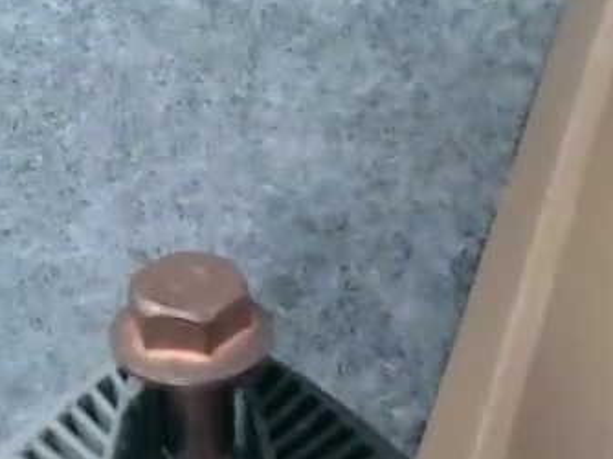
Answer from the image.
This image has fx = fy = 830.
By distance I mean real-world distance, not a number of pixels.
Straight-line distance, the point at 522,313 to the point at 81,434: 3.0 inches.
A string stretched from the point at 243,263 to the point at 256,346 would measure 3.0 inches.
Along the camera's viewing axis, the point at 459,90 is 7.9 inches out.
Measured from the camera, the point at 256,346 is 4.2 inches away.
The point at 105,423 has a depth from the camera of 4.1 inches.
